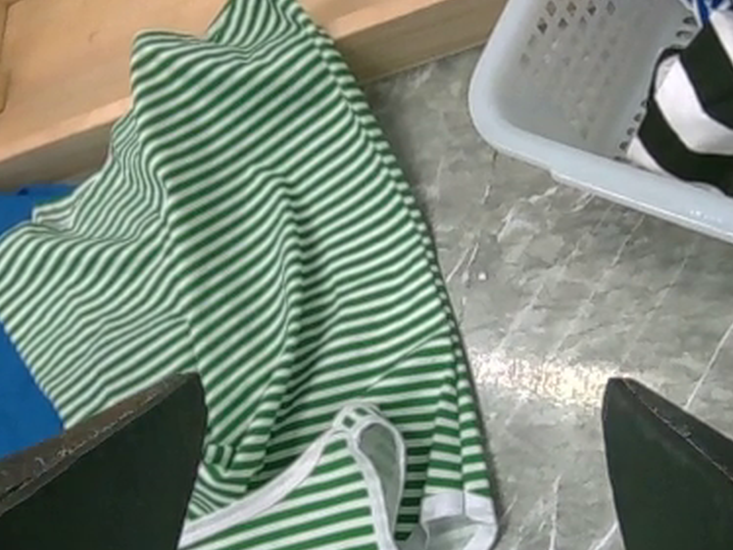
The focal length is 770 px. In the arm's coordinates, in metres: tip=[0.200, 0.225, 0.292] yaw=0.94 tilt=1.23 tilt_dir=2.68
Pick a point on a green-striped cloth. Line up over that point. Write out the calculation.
Green-striped cloth: at (247, 245)
Where the gripper would land: (658, 496)
Gap right in the image ≈ -0.244 m
Gap up in the image ≈ 0.166 m
Image right, in the arm's axes = (cos(yaw), sin(yaw)) = (cos(0.94), sin(0.94)) = (0.590, 0.808)
Image up, in the arm's axes = (-sin(yaw), cos(yaw)) = (-0.808, 0.590)
Move = gap right × image right + gap up × image up = -0.244 × (0.590, 0.808) + 0.166 × (-0.808, 0.590) = (-0.278, -0.099) m
Goal = tip + move = (0.200, 0.225) + (-0.278, -0.099) = (-0.078, 0.126) m
Length of the move = √((-0.278)² + (-0.099)²) = 0.295 m
Already lined up (within 0.02 m)? 0.295 ≥ 0.02, so no
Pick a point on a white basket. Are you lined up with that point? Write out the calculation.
White basket: at (592, 12)
Where the gripper would land: (658, 496)
Gap right in the image ≈ 0.000 m
Gap up in the image ≈ 0.250 m
Image right, in the arm's axes = (cos(yaw), sin(yaw)) = (cos(0.94), sin(0.94)) = (0.590, 0.808)
Image up, in the arm's axes = (-sin(yaw), cos(yaw)) = (-0.808, 0.590)
Move = gap right × image right + gap up × image up = 0.000 × (0.590, 0.808) + 0.250 × (-0.808, 0.590) = (-0.202, 0.147) m
Goal = tip + move = (0.200, 0.225) + (-0.202, 0.147) = (-0.002, 0.372) m
Length of the move = √((-0.202)² + 0.147²) = 0.250 m
Lined up (within 0.02 m)? 0.250 ≥ 0.02, so no
